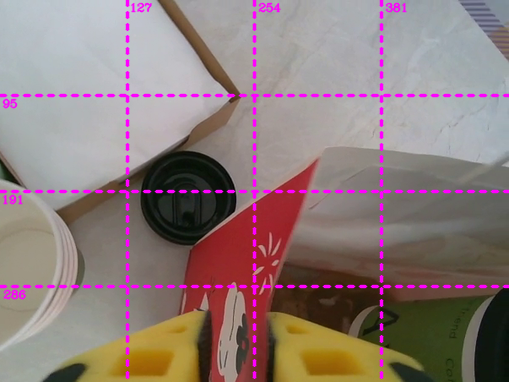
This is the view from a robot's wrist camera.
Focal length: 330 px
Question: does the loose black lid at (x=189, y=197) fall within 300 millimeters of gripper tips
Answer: Yes

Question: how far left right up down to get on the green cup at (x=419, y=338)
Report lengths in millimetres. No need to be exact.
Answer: Right by 97 millimeters / down by 67 millimeters

